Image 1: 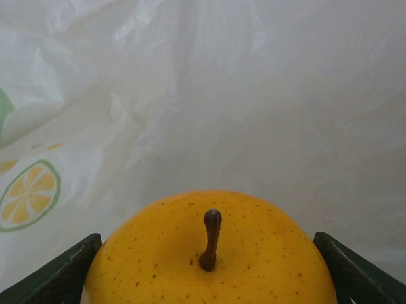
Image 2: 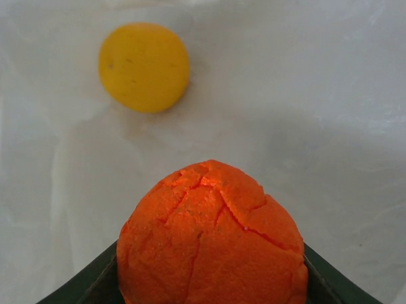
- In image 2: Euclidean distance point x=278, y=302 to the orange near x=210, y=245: 2 cm
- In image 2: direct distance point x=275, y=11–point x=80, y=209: 27 cm
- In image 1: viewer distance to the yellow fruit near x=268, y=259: 7 cm
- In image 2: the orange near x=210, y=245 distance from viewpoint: 7 cm
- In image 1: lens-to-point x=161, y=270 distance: 7 cm
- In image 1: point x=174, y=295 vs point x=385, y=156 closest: Point x=174, y=295
